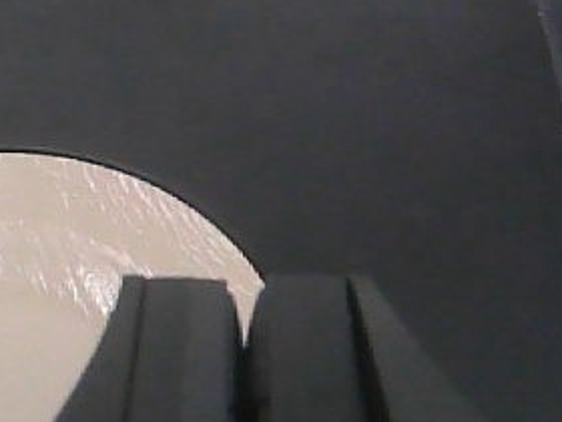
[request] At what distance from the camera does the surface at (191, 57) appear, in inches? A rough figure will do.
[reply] about 19 in
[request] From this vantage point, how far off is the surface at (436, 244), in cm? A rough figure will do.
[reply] about 42 cm
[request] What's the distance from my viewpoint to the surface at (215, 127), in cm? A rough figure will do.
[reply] about 46 cm
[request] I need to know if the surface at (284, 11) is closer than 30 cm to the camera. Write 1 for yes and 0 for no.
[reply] 0
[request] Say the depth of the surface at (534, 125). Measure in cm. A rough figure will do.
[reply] about 47 cm
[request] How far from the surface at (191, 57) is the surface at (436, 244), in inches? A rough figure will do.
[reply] about 6 in
